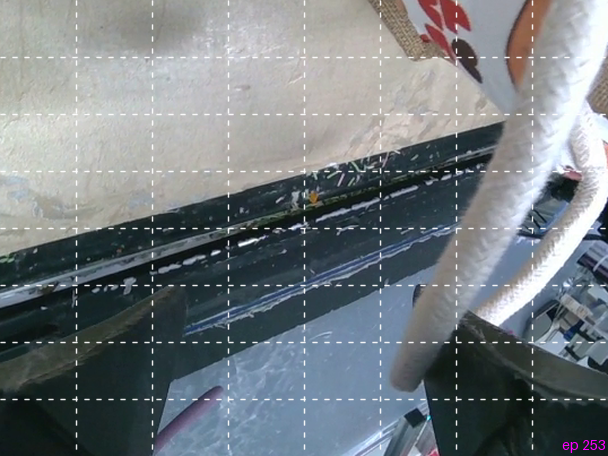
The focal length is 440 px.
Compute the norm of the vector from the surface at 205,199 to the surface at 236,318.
0.107 meters
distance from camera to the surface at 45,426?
0.077 meters
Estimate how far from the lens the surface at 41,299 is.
0.236 meters
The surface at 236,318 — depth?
0.318 meters
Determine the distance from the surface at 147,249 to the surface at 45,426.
0.185 meters
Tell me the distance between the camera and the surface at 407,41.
0.247 meters
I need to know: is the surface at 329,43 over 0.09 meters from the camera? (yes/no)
yes
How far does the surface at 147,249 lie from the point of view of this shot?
0.255 meters
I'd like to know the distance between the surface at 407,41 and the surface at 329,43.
0.051 meters
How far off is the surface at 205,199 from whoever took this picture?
0.248 meters
